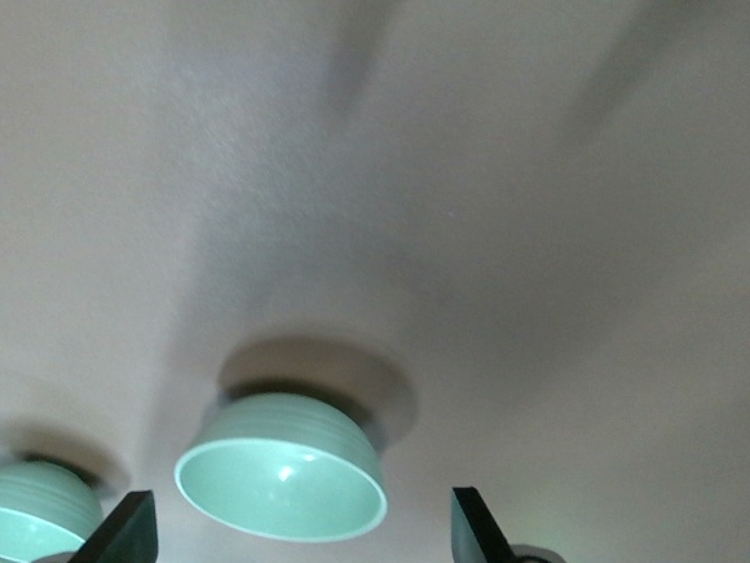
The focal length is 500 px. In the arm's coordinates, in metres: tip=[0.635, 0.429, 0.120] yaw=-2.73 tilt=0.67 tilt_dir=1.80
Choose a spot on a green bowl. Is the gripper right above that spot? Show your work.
Green bowl: pixel (21, 511)
Spot straight below the gripper: (347, 266)
Offset right in the picture: about -0.246 m
Offset up in the picture: about -0.220 m
Picture right, in the arm's axes = (cos(yaw), sin(yaw)) = (cos(-2.73), sin(-2.73)) = (-0.916, -0.400)
Picture up, in the arm's axes = (-sin(yaw), cos(yaw)) = (0.400, -0.916)
Move = offset right * picture right + offset up * picture up = -0.246 * (-0.916, -0.400) + (-0.220) * (0.400, -0.916) = (0.137, 0.300) m
Goal = tip + move = (0.635, 0.429) + (0.137, 0.300) = (0.772, 0.729) m
Distance to move = sqrt(0.137^2 + 0.300^2) = 0.330 m
Lined up (within 0.02 m)? 0.330 >= 0.02, so no
